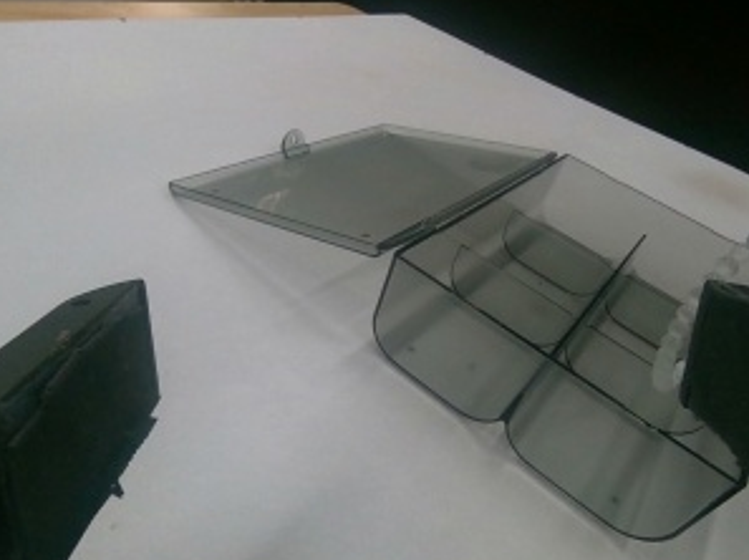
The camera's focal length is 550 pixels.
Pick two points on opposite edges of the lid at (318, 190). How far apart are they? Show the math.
Physical span ≈ 15.9 cm
Edge pixels: (172, 190), (508, 190)
Apparent span = 508 - 172 = 336 px
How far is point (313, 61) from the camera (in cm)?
46.6
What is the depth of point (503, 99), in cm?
52.4
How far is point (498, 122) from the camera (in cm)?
46.8
